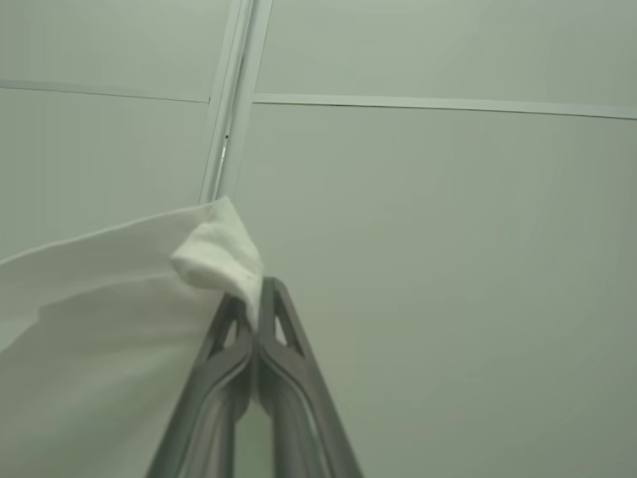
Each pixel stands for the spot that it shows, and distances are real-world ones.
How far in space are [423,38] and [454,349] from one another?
1.603 ft

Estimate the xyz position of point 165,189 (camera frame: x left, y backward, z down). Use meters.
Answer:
(0.256, -0.672, -0.084)

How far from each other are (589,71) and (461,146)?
21.5cm

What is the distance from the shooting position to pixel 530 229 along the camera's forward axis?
0.62 meters

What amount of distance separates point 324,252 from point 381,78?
300mm

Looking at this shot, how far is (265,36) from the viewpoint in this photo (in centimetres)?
74.2

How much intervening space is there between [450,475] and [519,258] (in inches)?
11.61

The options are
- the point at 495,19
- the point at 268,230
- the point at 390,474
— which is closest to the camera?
the point at 390,474

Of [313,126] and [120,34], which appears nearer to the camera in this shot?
[313,126]

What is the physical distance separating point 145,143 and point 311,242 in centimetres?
34.4

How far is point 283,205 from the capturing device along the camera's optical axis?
2.137 ft

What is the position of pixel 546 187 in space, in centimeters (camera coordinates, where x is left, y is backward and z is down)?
(-31.1, -63.9, -7.0)

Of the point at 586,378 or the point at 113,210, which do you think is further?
the point at 113,210

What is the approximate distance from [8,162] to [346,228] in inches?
24.55

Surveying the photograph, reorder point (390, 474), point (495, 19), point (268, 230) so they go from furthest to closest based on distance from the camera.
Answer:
point (495, 19) → point (268, 230) → point (390, 474)

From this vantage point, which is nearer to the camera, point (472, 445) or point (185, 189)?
point (472, 445)

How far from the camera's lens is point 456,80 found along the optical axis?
0.69m

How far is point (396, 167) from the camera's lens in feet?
2.17

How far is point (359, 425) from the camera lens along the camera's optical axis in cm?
55.3

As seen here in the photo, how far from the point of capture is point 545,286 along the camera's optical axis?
0.60m

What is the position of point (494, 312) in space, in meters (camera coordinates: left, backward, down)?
(-0.228, -0.594, 0.098)

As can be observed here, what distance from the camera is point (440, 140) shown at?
2.197 feet

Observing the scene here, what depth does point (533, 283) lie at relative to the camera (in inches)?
23.71
